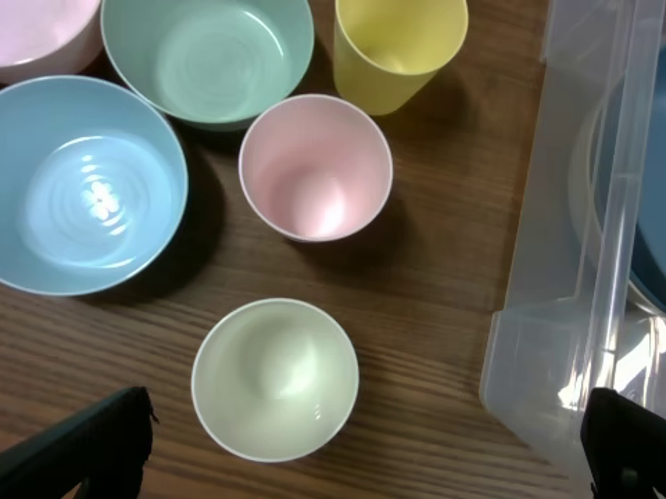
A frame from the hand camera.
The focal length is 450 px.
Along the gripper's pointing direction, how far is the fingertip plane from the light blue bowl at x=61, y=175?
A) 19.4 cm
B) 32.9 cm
A)
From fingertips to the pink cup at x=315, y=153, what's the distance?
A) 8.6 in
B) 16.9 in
A)
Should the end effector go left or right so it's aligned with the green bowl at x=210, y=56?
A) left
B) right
A)
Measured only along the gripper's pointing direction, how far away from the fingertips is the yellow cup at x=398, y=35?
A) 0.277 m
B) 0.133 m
A)
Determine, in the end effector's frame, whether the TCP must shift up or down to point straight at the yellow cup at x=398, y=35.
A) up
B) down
A)
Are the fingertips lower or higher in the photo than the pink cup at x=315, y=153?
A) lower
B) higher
A)
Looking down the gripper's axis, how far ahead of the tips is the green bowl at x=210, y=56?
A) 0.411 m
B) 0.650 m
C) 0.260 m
C)
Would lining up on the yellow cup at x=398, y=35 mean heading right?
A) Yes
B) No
A)
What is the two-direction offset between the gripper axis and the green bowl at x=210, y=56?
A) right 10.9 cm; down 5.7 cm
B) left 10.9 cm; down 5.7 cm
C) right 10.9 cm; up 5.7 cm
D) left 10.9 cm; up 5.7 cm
D)
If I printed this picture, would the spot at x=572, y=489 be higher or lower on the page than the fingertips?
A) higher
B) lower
B)
